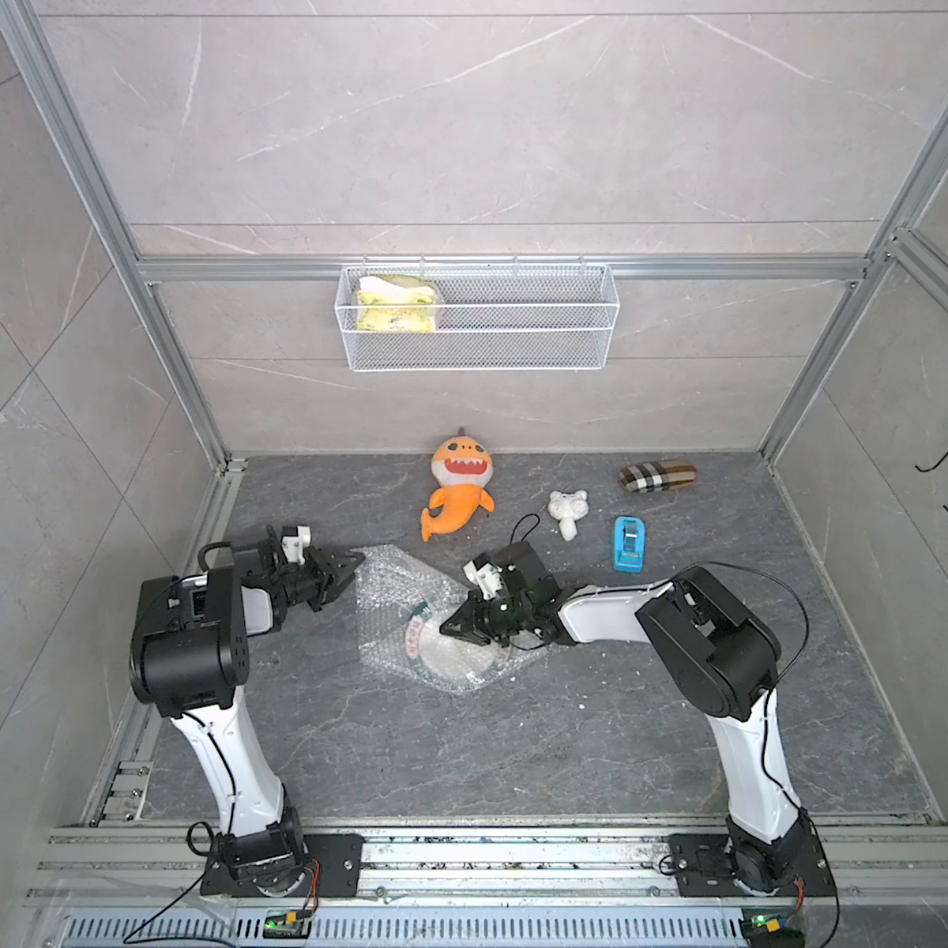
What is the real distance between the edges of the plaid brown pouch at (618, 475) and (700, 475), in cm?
17.0
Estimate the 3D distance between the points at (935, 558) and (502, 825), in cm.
74.5
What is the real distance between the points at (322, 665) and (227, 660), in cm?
41.3
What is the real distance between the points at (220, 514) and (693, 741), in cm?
94.8
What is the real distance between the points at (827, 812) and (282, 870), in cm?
73.3
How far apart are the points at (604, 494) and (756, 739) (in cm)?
63.7
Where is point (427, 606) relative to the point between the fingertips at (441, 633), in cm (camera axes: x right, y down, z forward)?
-2.3, -4.3, 0.8
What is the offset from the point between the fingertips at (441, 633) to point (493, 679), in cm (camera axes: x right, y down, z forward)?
8.3, 6.0, -5.5
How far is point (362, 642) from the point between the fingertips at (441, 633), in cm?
13.1
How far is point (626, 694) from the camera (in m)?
0.901
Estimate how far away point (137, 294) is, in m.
0.945
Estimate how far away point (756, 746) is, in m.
0.585
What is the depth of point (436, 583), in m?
0.968
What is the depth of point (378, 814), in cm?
79.4
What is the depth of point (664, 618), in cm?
56.6
